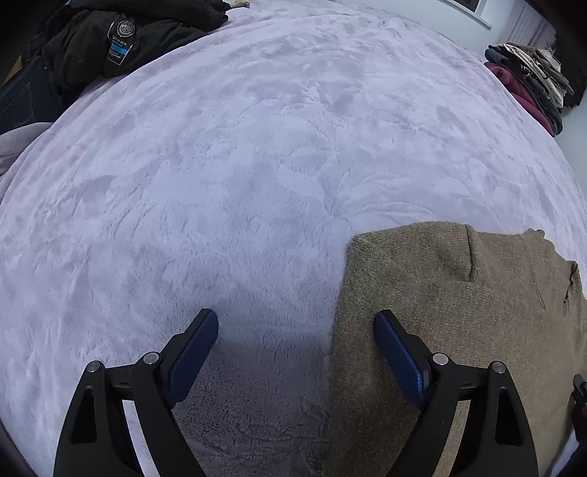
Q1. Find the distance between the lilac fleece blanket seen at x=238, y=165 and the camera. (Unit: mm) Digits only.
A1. 131

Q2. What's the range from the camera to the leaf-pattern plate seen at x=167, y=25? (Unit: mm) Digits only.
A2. Leaf-pattern plate not found.

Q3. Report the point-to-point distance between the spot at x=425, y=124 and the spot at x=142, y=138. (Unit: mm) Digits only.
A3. 251

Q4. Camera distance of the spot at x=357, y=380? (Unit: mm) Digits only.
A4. 94

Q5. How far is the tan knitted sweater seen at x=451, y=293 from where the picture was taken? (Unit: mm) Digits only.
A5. 105

